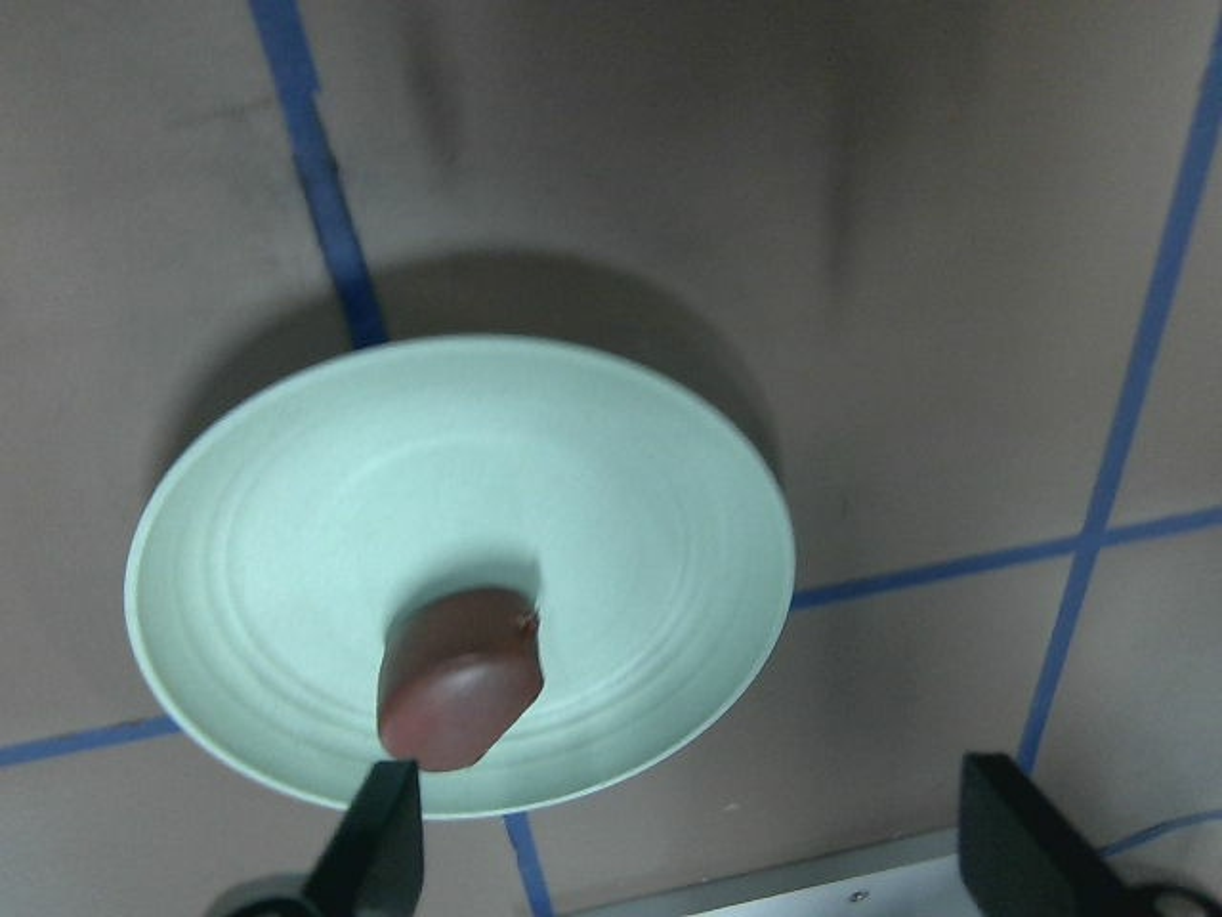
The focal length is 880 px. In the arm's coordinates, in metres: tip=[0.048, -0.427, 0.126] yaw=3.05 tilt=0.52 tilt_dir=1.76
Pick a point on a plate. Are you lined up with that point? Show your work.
Plate: at (401, 476)
Spot straight below the gripper: (592, 422)
Gap right in the image ~ -0.057 m
Gap up in the image ~ -0.012 m
Image right, in the arm's axes = (cos(yaw), sin(yaw)) = (cos(3.05), sin(3.05)) = (-0.996, 0.091)
Image up, in the arm's axes = (-sin(yaw), cos(yaw)) = (-0.091, -0.996)
Move = gap right * image right + gap up * image up = -0.057 * (-0.996, 0.091) + (-0.012) * (-0.091, -0.996) = (0.058, 0.007) m
Target = tip + move = (0.048, -0.427) + (0.058, 0.007) = (0.106, -0.420) m
Distance to move = sqrt(0.058**2 + 0.007**2) = 0.058 m
Lined up (within 0.02 m)? 0.058 >= 0.02, so no
